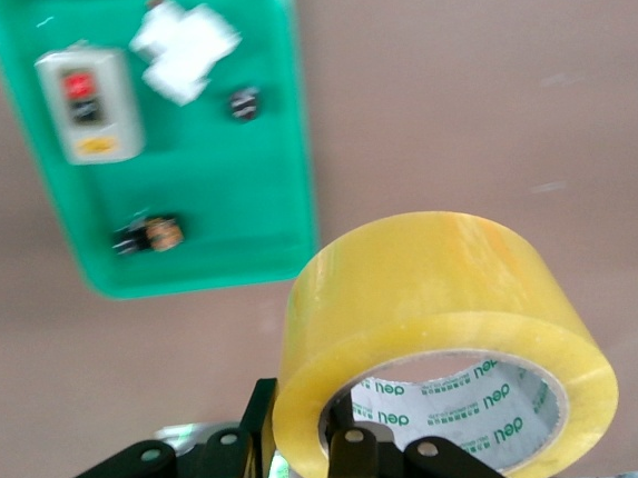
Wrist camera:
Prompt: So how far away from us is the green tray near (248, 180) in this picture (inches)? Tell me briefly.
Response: Somewhere near 19.2 inches.

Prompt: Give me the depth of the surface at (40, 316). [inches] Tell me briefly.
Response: 21.7 inches from the camera.

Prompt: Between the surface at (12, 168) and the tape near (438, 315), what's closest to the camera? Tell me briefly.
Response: The tape near (438, 315), by the look of it.

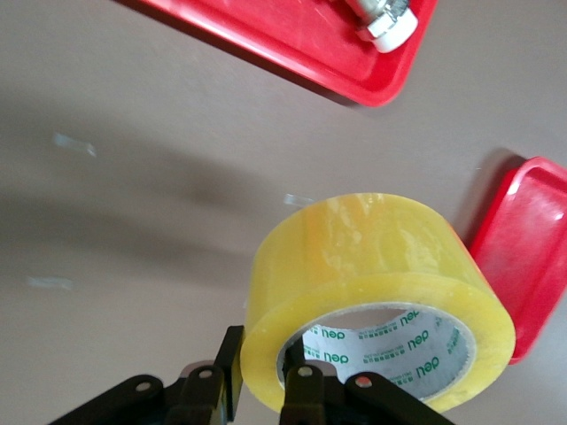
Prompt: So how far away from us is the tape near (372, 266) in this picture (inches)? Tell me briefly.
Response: Somewhere near 4.1 inches.

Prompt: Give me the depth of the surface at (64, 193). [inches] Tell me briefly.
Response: 11.3 inches from the camera.

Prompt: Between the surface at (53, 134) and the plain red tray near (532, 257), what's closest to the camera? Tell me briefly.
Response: The surface at (53, 134), by the look of it.

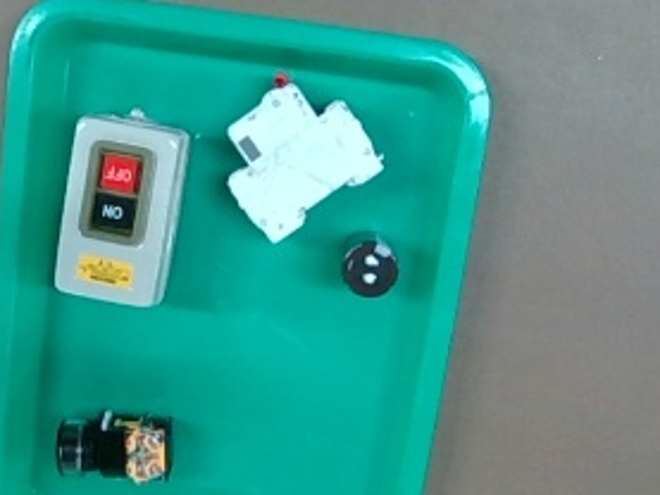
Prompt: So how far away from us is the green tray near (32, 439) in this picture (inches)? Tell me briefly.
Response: Somewhere near 21.8 inches.

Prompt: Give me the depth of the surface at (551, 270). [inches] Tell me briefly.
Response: 21.5 inches from the camera.

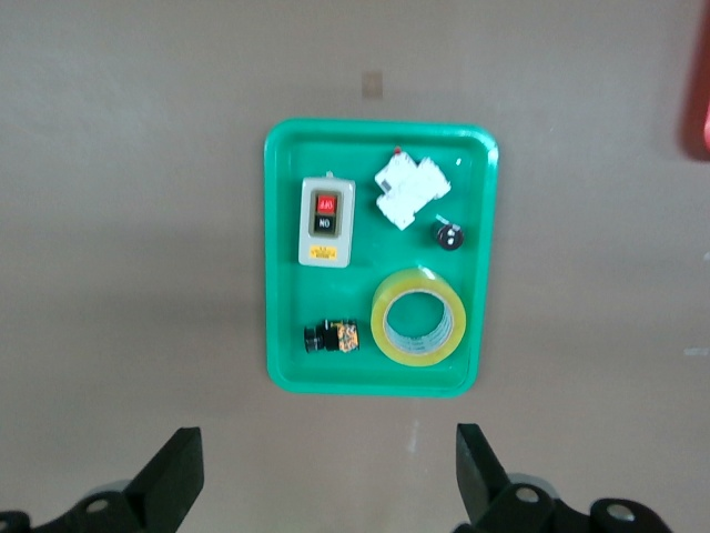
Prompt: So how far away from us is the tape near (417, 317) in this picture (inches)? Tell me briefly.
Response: Somewhere near 21.7 inches.

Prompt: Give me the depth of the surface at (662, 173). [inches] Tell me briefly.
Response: 20.0 inches from the camera.

